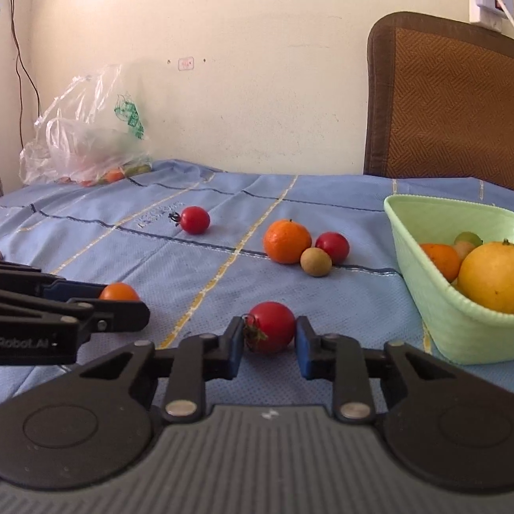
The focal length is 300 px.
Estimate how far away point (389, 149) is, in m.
0.403
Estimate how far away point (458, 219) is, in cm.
24.2
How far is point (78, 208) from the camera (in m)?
0.372
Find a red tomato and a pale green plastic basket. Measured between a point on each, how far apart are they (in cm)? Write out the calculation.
Red tomato: at (272, 327), depth ≈ 13.3 cm
Pale green plastic basket: at (473, 336), depth ≈ 12.0 cm
Offset in the image plane ≈ 10.3 cm
Depth offset = 13.3 - 12.0 = 1.3 cm
Straight-line distance = sqrt(offset in the image plane^2 + depth offset^2) = sqrt(10.3^2 + 1.3^2) = 10.4 cm
